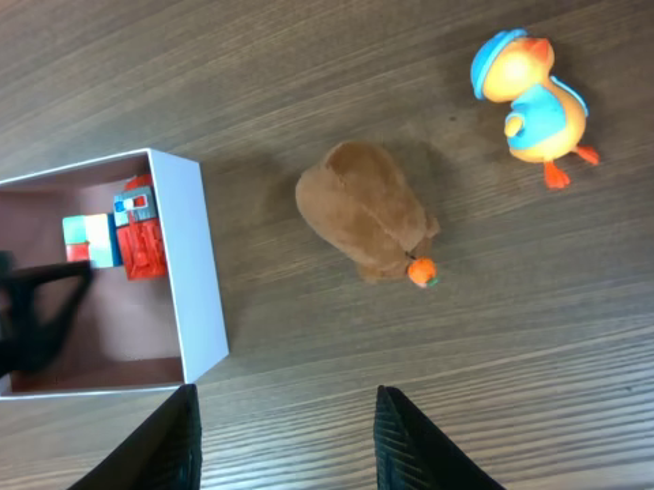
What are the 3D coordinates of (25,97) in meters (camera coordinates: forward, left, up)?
(0.448, 0.326, 0.160)

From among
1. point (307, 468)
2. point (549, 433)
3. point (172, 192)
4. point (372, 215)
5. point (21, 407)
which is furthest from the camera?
point (21, 407)

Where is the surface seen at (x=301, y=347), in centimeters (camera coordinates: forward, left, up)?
(41.6, 2.5, -9.7)

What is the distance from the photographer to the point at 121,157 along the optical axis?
344 mm

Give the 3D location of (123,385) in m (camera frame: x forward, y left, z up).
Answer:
(0.360, 0.172, -0.119)

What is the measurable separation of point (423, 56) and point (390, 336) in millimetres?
247

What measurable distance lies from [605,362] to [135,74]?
50.0 centimetres

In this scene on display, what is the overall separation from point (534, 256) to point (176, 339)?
1.115 ft

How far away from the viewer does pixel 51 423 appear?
1.528 feet

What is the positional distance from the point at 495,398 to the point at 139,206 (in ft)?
1.134

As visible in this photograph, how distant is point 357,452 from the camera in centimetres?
41.4

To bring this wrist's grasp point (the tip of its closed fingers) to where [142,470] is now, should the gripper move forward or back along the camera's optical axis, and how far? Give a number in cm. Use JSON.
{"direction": "back", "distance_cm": 3.6}

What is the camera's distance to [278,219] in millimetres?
413

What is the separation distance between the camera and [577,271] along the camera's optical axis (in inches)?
14.86

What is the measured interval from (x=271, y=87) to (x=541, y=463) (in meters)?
0.407

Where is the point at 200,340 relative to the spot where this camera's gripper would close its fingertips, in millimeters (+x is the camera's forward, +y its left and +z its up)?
(279, 101, -48)

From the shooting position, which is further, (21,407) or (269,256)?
(21,407)

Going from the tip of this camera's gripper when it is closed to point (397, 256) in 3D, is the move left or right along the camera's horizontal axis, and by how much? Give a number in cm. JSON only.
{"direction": "right", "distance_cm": 5.9}

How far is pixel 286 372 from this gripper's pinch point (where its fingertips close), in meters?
0.339

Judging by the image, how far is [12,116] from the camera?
452mm

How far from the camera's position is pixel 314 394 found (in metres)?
0.417

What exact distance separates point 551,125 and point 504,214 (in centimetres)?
8.3

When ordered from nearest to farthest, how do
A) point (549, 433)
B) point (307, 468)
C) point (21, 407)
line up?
point (549, 433) < point (307, 468) < point (21, 407)

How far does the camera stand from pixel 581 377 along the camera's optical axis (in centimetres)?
38.1

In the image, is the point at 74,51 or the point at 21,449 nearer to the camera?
the point at 74,51

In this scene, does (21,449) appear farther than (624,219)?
Yes

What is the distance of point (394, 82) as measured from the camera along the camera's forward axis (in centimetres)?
39.1
